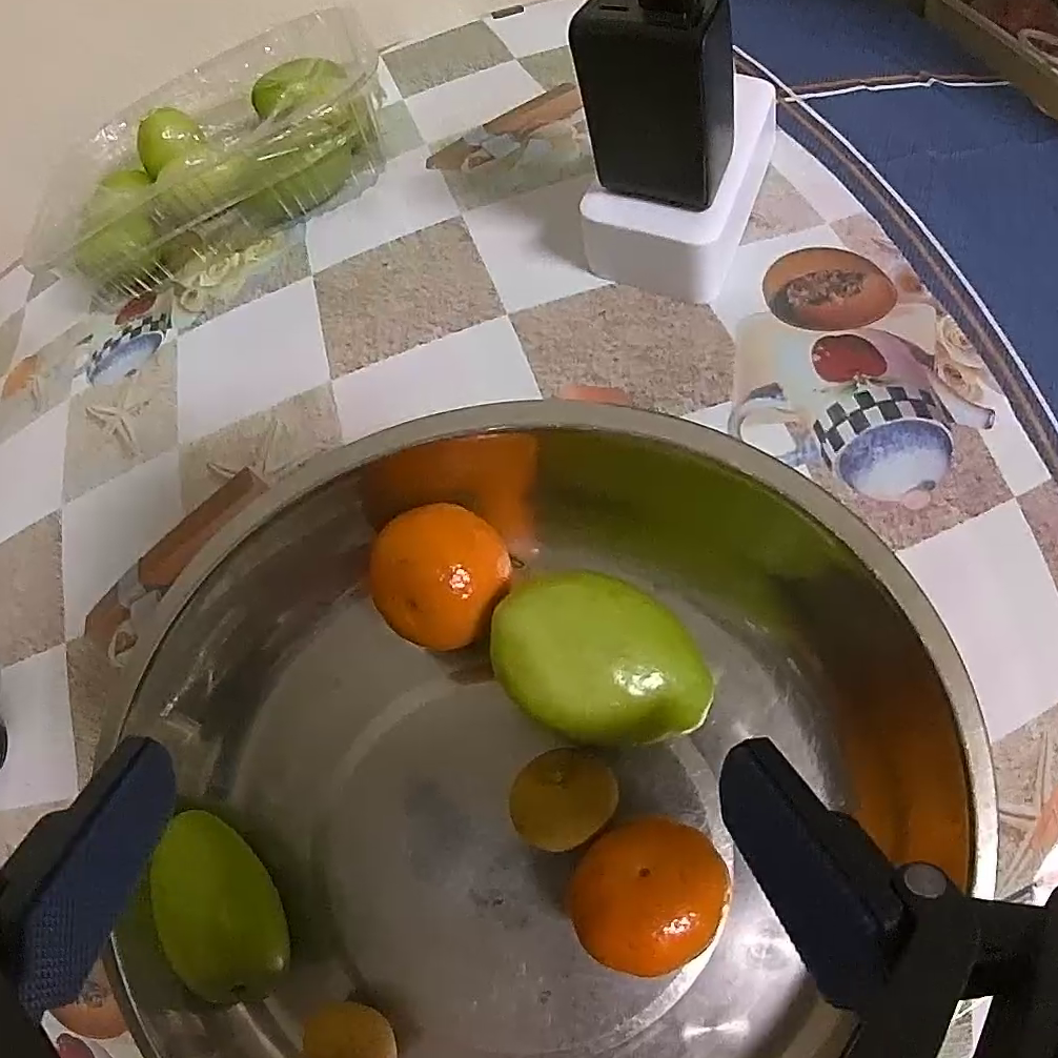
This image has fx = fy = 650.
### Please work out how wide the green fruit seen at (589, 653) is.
4.8 cm

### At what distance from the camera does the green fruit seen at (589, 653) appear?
13.4 cm

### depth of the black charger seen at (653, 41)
11.8 cm

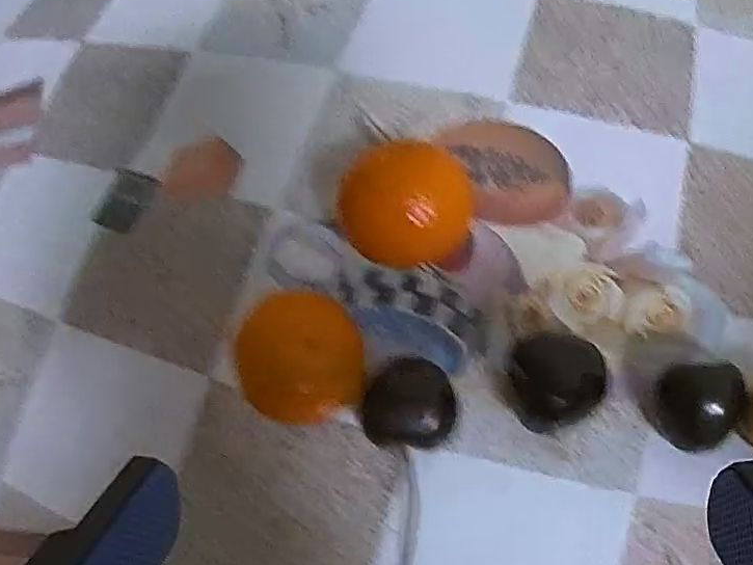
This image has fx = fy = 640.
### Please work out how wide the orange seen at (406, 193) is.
3.9 cm

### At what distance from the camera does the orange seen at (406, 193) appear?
17.6 cm

